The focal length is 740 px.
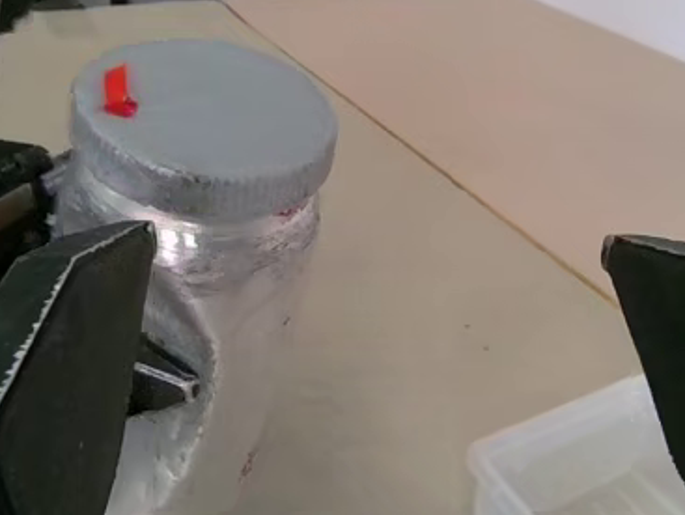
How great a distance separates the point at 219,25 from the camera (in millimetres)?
722

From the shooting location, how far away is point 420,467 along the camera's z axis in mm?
295

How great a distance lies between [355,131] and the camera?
544mm

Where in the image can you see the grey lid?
(204, 125)

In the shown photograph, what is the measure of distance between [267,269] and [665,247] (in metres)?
0.09

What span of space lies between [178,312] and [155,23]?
618mm

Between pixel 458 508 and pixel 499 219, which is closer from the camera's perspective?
pixel 458 508

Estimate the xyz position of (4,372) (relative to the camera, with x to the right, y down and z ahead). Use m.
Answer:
(-0.029, 0.010, 0.063)

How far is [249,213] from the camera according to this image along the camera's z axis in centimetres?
14.5

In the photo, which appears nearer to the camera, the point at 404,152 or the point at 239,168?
the point at 239,168

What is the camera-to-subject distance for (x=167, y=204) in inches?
5.67

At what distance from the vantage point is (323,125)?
0.16 meters

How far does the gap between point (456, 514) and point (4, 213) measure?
0.627 feet

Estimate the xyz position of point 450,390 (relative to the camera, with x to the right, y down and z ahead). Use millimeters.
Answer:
(48, 58, 333)

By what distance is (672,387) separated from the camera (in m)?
0.09

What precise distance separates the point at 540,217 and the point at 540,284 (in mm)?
72

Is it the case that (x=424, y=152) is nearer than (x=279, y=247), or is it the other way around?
(x=279, y=247)

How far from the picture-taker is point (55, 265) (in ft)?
0.25
